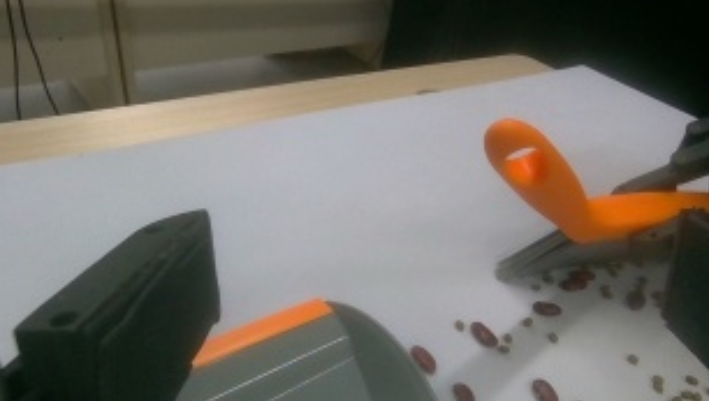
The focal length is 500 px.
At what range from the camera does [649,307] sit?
29.0cm

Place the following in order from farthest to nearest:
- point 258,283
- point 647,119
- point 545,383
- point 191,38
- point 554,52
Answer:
1. point 191,38
2. point 554,52
3. point 647,119
4. point 258,283
5. point 545,383

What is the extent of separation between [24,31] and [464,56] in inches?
44.21

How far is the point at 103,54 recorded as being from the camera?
1337 millimetres

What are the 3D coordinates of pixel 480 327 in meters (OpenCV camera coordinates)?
(0.067, 0.067, 0.260)

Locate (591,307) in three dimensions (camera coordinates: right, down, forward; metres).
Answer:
(0.140, 0.063, 0.286)

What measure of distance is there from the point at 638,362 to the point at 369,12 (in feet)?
5.370

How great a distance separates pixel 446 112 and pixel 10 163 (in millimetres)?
343

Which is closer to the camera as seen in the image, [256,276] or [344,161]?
[256,276]

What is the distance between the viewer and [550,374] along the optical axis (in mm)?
244

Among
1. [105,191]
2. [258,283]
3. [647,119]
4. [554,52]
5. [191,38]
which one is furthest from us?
[191,38]

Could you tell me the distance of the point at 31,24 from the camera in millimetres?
1200

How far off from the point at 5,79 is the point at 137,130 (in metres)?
1.042

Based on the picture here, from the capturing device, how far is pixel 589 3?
1037mm

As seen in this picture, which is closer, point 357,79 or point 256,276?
point 256,276

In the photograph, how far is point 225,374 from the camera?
8.67 inches

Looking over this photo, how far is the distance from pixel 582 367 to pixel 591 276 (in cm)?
7.6

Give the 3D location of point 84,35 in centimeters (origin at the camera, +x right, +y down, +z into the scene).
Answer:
(-66.5, -40.8, 128.8)

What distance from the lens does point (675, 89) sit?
2.805ft

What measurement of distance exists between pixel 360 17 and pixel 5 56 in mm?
1008

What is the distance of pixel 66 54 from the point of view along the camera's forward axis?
127.9 centimetres

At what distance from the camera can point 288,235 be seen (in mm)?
307

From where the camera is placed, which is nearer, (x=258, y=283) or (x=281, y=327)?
(x=281, y=327)
